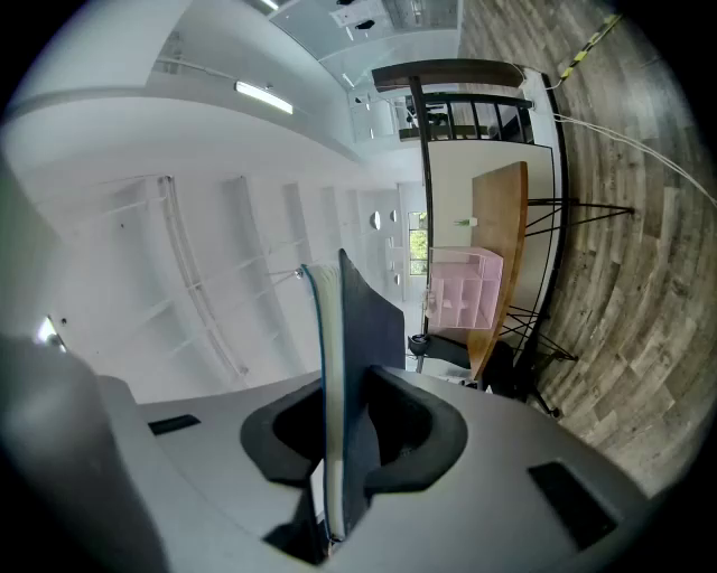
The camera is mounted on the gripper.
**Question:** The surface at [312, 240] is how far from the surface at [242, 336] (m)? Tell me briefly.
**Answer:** Approximately 2.67 meters.

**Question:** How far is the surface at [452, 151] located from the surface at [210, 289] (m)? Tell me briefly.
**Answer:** Around 2.93 meters.

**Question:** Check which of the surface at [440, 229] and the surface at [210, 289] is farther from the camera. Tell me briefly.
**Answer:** the surface at [210, 289]

